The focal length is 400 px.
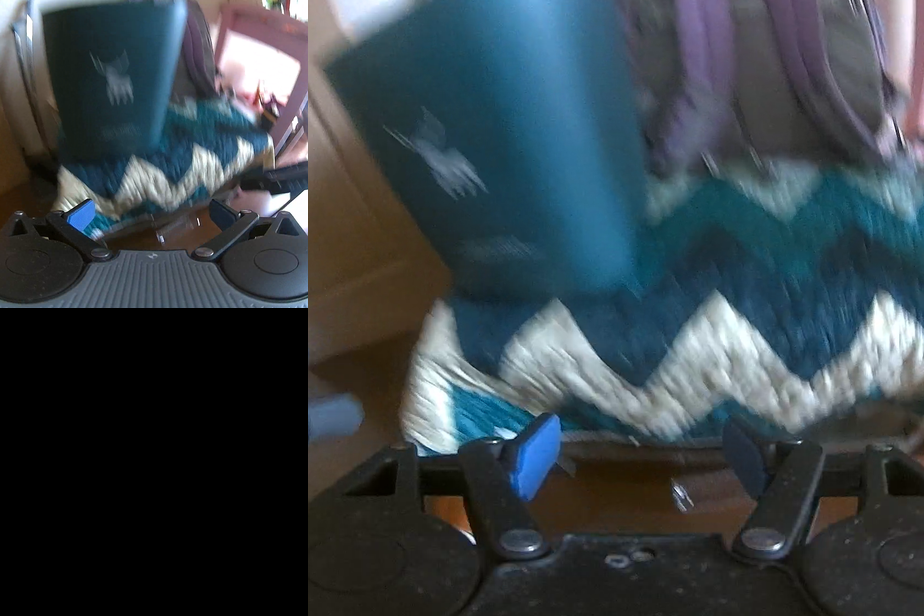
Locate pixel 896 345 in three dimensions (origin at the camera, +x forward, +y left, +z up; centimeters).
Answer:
(27.9, -23.2, -2.9)

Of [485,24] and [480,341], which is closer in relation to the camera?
[485,24]

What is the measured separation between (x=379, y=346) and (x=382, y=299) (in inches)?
7.20

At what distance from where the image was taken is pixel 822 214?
37.9cm

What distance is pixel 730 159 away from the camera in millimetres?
459

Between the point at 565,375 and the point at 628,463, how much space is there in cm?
36.2

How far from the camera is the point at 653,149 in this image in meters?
0.457

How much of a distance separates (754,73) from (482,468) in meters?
0.486

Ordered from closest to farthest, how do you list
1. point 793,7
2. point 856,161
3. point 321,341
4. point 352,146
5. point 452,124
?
point 452,124
point 793,7
point 856,161
point 352,146
point 321,341

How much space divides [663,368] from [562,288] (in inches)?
4.50

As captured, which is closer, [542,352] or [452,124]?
[452,124]

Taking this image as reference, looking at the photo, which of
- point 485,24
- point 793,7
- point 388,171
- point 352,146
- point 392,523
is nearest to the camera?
point 392,523

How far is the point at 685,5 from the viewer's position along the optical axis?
14.43 inches

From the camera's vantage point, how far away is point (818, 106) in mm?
379

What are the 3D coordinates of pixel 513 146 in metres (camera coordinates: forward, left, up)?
(0.250, 0.069, 0.107)

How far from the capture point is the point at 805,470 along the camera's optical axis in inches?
2.90

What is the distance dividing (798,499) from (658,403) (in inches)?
12.31

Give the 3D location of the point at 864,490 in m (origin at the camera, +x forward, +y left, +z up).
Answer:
(0.063, -0.048, -0.036)

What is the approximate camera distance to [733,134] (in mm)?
448

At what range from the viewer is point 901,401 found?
14.88 inches

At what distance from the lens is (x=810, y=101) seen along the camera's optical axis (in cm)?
38.3

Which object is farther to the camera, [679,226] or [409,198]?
[679,226]

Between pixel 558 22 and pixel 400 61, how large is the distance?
0.103 m
